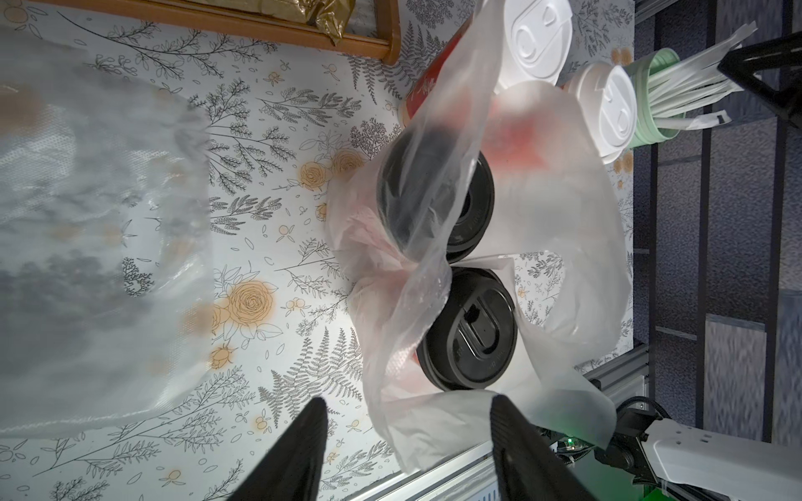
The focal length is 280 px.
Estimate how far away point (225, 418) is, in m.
0.285
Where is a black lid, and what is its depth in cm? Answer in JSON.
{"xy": [472, 223], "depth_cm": 18.8}
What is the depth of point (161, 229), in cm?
25.5
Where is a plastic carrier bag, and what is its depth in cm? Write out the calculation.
Pixel: (104, 353)
Edges: (106, 74), (106, 425)
Apparent size = 425 − 74 = 351 px
Real size ≈ 28.0 cm
Depth = focal length × real size ÷ apparent size = 280 × 28.0 ÷ 351 = 22.3 cm
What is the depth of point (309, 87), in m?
0.307
